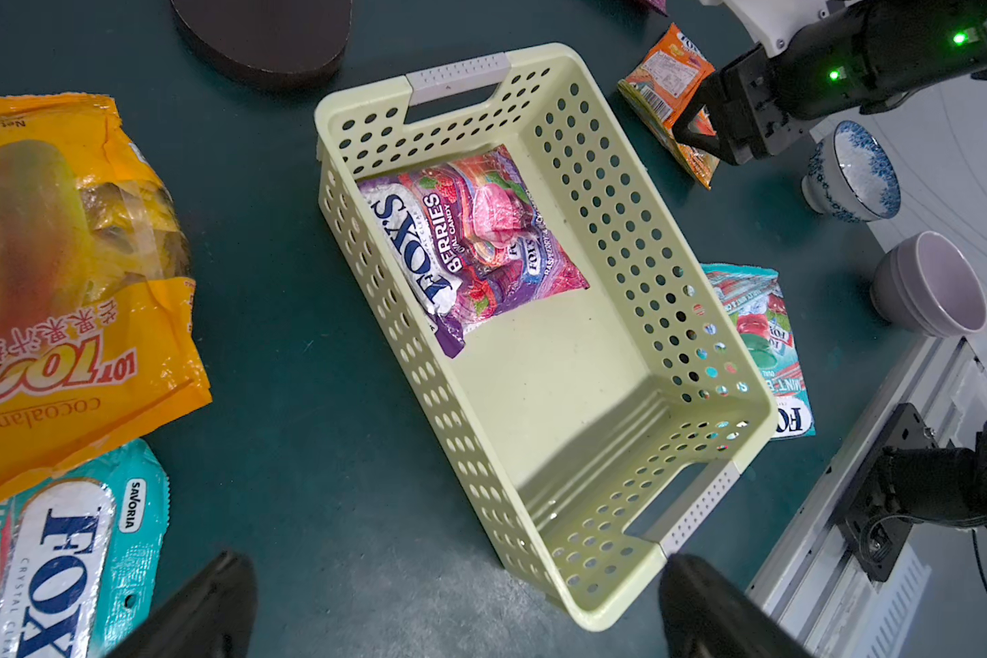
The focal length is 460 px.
How far should you strafe to line up with the yellow bag at pixel (5, 352) (inches)? Return JSON. Positive means right.
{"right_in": -7.7}
How deep is the yellow bag at pixel (5, 352) relative to the fingertips, in the gripper's pointing direction (inches)? Return JSON.
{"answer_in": 4.3}
